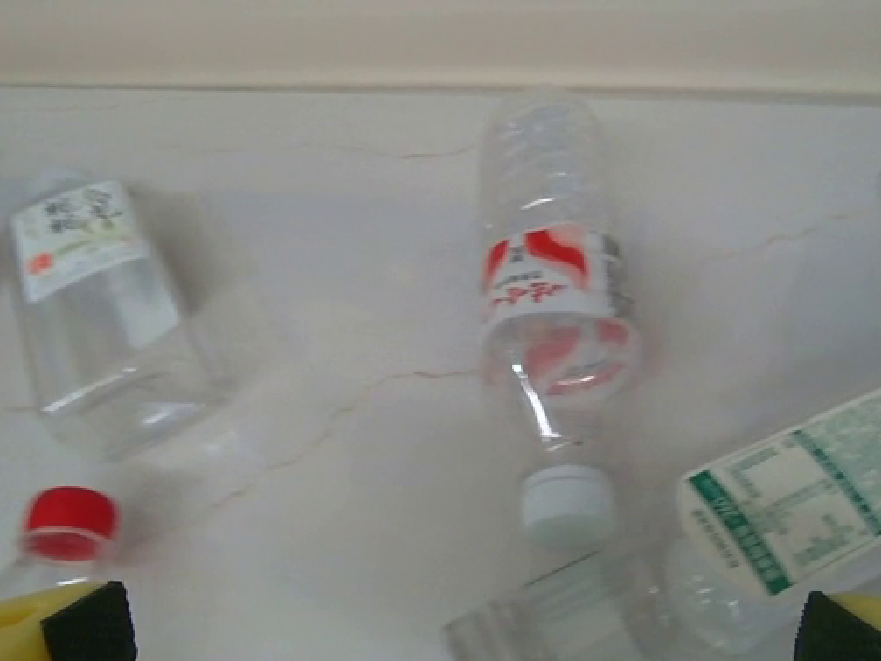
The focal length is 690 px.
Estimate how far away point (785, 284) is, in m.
0.32
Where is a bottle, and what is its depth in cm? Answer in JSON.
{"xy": [560, 343], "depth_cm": 24.9}
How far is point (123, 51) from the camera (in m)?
0.54
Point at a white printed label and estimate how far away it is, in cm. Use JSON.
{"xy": [782, 509], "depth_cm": 19.4}
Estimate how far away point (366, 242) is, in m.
0.38
